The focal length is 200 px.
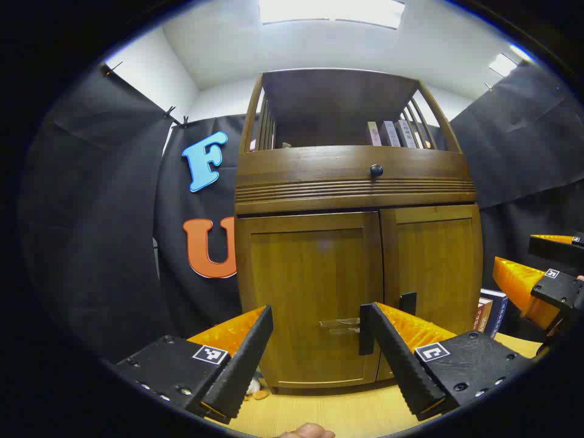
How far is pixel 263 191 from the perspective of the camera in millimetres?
342

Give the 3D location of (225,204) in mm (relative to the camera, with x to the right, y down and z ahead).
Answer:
(-284, -72, 798)

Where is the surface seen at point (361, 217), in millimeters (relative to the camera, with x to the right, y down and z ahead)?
(119, -3, 321)

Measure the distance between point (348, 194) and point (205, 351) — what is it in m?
0.324

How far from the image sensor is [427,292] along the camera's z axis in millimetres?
295

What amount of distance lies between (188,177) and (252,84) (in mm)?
1275

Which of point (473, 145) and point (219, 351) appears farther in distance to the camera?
point (473, 145)

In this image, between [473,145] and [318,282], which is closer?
[318,282]

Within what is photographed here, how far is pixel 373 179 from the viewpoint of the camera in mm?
330

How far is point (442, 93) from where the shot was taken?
1.100 meters

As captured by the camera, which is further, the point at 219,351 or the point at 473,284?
the point at 473,284

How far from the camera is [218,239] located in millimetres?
769

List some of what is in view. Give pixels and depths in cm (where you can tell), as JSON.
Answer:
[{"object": "cabinet", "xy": [356, 231], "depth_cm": 32.1}, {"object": "counter", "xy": [332, 410]}]

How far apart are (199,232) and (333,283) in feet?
2.130

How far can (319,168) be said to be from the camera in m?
0.344

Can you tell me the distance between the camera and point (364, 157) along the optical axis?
340mm

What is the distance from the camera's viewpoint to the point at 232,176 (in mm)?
823

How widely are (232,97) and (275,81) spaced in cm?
112.7
